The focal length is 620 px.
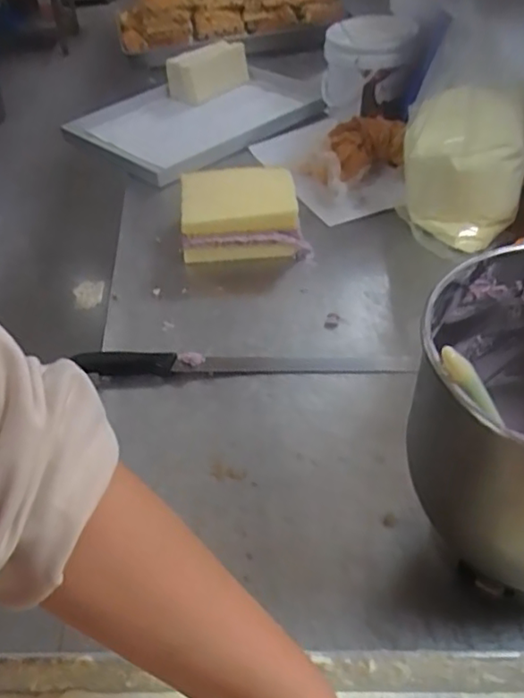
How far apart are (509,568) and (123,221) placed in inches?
25.46

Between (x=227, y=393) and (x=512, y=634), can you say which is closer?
(x=512, y=634)

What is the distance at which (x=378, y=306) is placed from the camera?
2.468 ft

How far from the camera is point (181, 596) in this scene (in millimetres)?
295

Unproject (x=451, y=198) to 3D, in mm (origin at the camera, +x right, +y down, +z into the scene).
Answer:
(233, -185, 798)

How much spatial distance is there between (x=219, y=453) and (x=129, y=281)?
0.303 meters

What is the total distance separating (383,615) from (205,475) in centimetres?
19.9

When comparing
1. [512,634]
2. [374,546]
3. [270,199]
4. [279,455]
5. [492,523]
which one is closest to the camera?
[492,523]

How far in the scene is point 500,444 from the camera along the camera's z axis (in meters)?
0.361

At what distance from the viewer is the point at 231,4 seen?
3.704 ft

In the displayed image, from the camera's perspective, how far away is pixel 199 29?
113.4 centimetres

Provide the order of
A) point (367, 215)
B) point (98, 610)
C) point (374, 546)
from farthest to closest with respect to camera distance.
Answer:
point (367, 215)
point (374, 546)
point (98, 610)

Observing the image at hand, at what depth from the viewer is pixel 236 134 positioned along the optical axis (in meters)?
1.077

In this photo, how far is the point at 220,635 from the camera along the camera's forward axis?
0.298 meters

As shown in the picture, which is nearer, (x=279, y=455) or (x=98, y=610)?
(x=98, y=610)

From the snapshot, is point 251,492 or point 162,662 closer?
point 162,662

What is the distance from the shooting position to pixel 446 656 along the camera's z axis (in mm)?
415

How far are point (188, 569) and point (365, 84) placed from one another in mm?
833

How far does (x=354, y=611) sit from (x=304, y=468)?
13.6 cm

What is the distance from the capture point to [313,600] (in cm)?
49.9

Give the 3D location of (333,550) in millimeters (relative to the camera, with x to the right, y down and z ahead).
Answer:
(61, 174, 528)

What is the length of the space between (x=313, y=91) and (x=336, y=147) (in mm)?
182

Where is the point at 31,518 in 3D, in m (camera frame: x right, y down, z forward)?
(-0.100, 0.074, 0.259)
